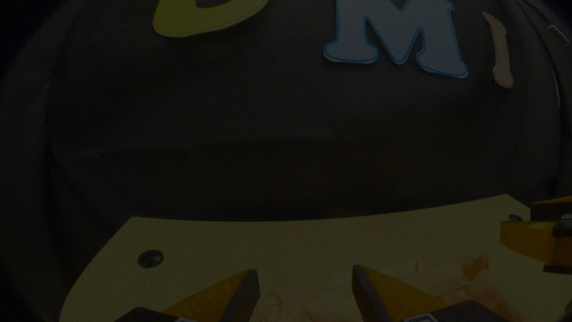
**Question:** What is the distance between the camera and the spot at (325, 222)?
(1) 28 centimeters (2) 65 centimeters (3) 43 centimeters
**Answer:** 3

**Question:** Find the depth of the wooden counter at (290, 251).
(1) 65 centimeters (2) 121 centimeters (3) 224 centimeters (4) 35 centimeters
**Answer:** 4

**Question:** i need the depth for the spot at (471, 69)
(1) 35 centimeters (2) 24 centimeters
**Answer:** 1

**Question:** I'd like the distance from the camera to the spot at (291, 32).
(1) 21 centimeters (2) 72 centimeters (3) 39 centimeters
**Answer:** 3

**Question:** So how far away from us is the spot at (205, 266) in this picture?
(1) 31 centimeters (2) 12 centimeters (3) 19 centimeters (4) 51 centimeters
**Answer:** 1

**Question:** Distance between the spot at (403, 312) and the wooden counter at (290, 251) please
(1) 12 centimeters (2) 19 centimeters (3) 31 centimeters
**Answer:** 3

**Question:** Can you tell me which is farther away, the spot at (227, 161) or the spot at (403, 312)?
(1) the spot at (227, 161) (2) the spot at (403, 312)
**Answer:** 1

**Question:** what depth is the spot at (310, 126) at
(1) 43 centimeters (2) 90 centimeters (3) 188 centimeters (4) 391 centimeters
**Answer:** 1

